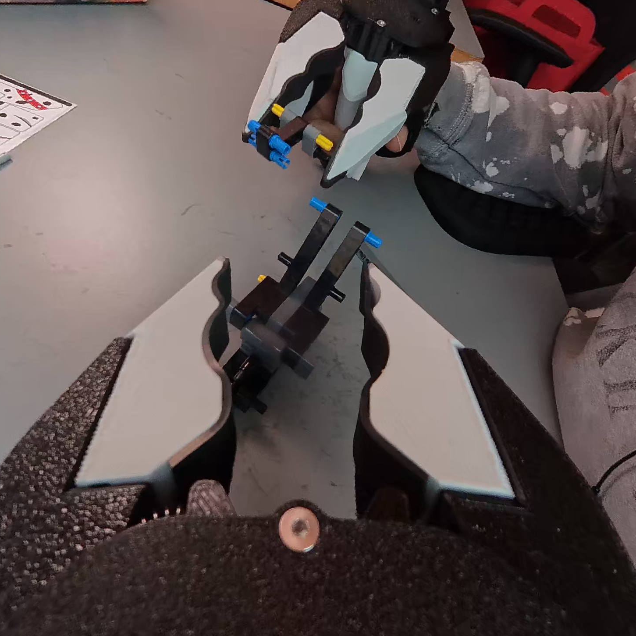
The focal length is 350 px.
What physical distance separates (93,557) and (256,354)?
0.132m

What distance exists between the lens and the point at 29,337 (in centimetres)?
16.7

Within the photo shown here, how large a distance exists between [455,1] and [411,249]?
31.53 inches

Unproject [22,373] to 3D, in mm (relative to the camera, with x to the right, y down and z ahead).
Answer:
(-140, 25, 158)

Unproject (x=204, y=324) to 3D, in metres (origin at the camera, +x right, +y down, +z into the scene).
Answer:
(-0.032, 0.001, 0.096)

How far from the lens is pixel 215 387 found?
7.9 cm

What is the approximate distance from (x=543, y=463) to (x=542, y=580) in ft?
0.067

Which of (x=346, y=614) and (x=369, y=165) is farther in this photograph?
(x=369, y=165)

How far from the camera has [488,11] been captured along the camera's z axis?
2.363 feet

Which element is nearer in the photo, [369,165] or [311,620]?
[311,620]

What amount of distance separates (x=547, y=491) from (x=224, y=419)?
6.0 centimetres

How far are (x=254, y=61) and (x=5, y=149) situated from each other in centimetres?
29.2

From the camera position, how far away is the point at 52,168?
22.4 cm

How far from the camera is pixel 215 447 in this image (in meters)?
0.071

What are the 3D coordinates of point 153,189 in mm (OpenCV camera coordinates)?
(-121, -95, 244)

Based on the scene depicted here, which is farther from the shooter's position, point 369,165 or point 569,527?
point 369,165

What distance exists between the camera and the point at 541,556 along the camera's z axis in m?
0.057

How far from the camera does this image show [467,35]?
0.608m

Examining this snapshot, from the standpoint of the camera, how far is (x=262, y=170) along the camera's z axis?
11.51 inches

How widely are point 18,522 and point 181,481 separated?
0.025 meters

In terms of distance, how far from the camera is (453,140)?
310 mm
